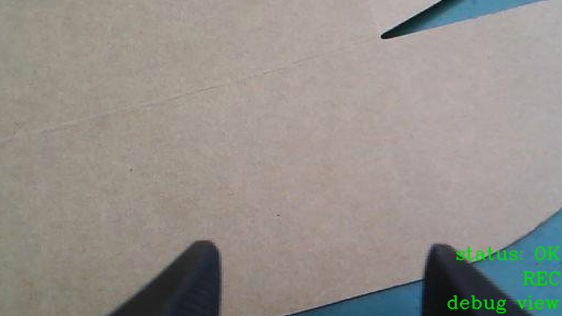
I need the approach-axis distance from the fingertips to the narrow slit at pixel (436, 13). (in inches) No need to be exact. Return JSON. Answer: {"value_in": 5}
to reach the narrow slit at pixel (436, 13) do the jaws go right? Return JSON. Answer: {"value": true}
